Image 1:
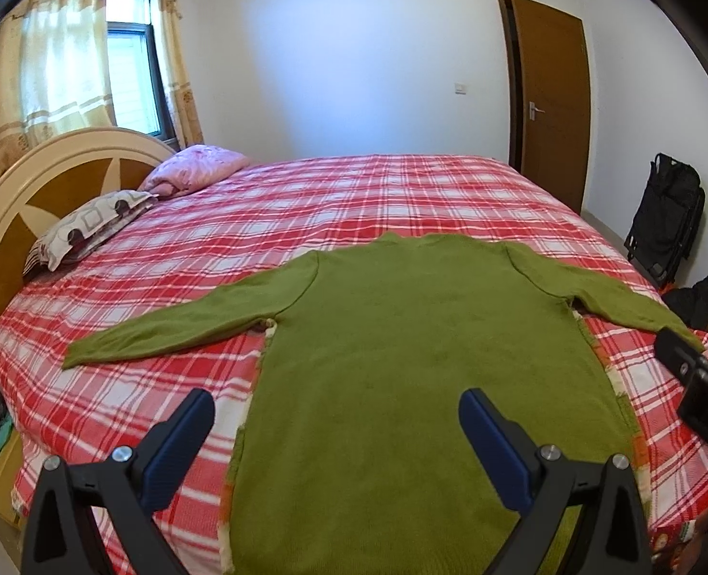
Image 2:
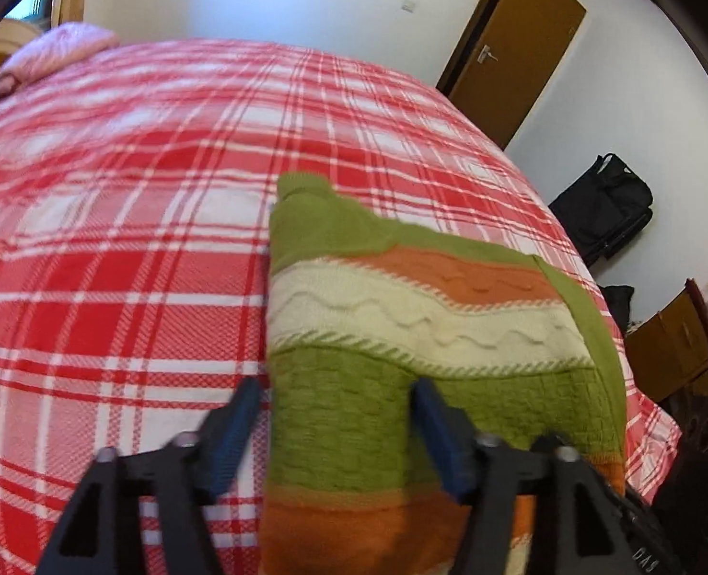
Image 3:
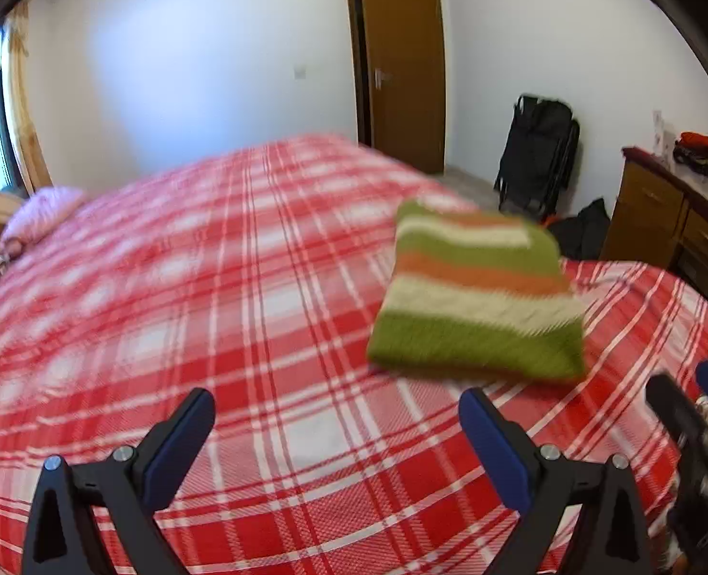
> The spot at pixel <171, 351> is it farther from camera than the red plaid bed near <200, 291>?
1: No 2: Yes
1
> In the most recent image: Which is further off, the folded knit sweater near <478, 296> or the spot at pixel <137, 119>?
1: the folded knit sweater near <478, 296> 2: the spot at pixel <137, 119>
2
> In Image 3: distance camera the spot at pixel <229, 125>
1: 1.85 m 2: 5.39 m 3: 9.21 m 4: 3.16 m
1
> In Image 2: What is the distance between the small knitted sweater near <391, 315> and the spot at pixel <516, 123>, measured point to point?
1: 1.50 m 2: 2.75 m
2
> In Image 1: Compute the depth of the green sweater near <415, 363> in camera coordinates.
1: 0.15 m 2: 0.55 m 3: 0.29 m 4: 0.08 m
3
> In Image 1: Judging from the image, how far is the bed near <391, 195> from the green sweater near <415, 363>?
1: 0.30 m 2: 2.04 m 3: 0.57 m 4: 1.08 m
3
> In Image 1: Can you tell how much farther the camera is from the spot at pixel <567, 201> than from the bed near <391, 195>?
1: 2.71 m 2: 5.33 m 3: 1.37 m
3
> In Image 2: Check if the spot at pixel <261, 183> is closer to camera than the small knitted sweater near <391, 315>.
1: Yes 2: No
2
